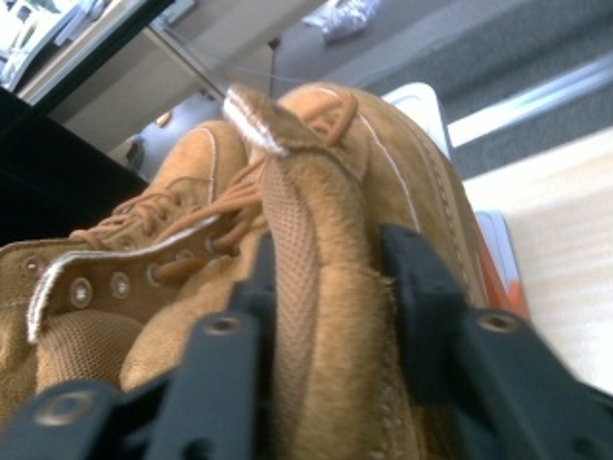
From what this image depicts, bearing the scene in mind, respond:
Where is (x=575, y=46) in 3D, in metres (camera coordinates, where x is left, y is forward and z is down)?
(-0.723, 1.122, -0.492)

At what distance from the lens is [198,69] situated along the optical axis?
146.0cm

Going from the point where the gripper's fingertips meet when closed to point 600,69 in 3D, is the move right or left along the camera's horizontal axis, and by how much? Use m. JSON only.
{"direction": "right", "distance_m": 0.725}

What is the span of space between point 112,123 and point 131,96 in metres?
0.148

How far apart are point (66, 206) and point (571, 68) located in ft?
4.522

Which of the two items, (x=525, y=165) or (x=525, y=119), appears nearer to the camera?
(x=525, y=165)

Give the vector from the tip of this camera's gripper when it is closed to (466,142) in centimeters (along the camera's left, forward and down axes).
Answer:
(-44.0, 105.8, -25.1)

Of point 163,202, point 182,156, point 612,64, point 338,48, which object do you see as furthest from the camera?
point 338,48

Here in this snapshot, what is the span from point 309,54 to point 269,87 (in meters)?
0.243

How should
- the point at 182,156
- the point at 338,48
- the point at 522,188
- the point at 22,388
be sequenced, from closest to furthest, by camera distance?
the point at 22,388, the point at 182,156, the point at 522,188, the point at 338,48

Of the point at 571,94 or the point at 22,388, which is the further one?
the point at 571,94

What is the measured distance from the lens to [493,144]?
1121mm

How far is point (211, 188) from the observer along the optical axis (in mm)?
247

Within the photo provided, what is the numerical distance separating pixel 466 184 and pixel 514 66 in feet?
3.294

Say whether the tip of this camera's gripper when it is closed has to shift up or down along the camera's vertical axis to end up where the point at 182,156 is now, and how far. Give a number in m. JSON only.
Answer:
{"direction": "up", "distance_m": 0.055}

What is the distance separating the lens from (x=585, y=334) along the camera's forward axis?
1.003ft

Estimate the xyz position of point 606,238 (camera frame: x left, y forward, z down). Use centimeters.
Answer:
(-23.3, 32.5, 0.7)

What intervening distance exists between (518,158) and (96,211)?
112.2 cm

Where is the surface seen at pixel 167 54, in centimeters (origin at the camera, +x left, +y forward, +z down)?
(47.1, 139.8, -59.5)

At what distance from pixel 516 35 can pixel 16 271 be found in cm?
145.6

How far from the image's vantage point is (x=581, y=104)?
1032 millimetres

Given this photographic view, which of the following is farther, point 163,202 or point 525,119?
point 525,119

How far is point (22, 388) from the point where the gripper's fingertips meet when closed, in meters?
0.138

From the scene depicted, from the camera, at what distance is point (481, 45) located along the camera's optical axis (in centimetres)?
132.3

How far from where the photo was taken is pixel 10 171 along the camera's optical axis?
1.000 metres

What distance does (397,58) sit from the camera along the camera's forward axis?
153.9 cm

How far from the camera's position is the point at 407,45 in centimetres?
154.5
